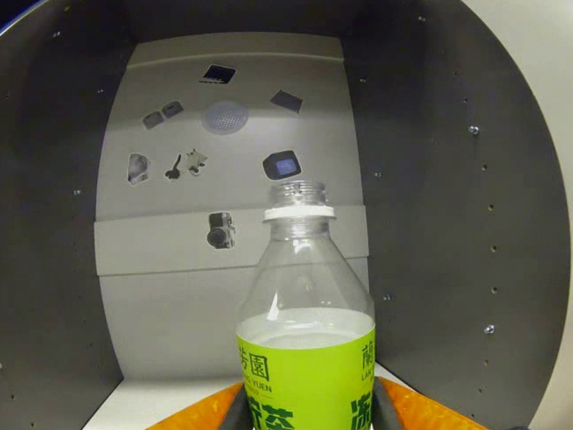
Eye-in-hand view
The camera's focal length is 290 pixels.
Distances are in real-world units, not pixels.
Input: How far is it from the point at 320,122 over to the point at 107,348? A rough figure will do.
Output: Between the point at 320,122 and the point at 107,348, the distance is 17 inches.
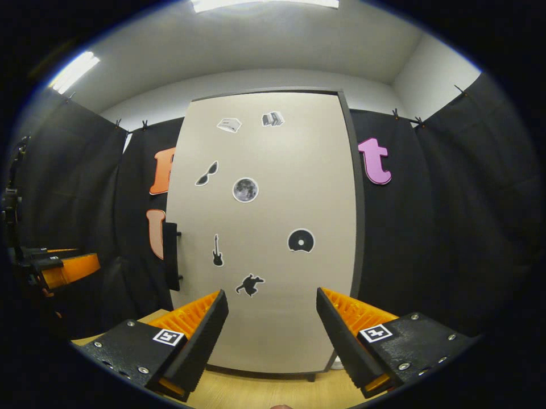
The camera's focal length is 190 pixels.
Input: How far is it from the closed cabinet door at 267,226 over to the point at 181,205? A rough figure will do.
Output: Between the closed cabinet door at 267,226 and the point at 181,205, the distance is 8 inches.
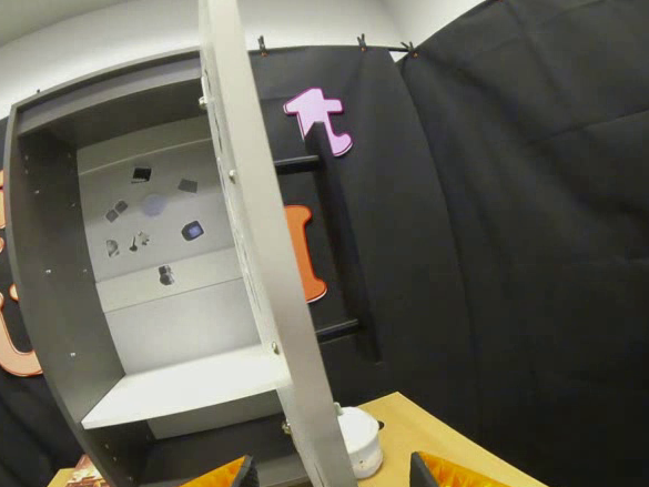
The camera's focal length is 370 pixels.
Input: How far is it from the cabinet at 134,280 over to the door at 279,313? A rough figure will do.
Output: Between the cabinet at 134,280 and the door at 279,313, the distance is 22 inches.
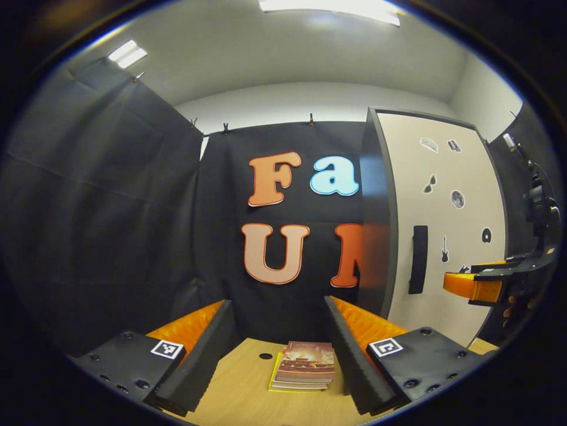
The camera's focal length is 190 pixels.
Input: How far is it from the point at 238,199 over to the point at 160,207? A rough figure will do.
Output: Between the point at 238,199 and the point at 160,207, the distance is 15 inches.
